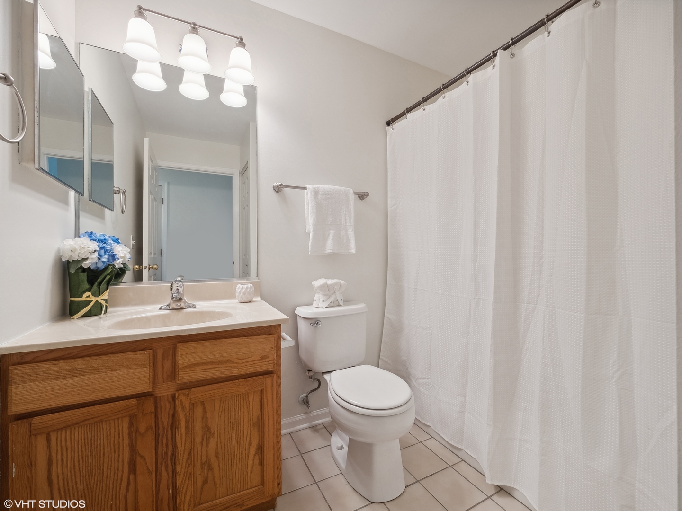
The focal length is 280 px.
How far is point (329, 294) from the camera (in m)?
1.577
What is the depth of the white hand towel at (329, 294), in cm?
162.7
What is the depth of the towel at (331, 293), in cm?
162.7
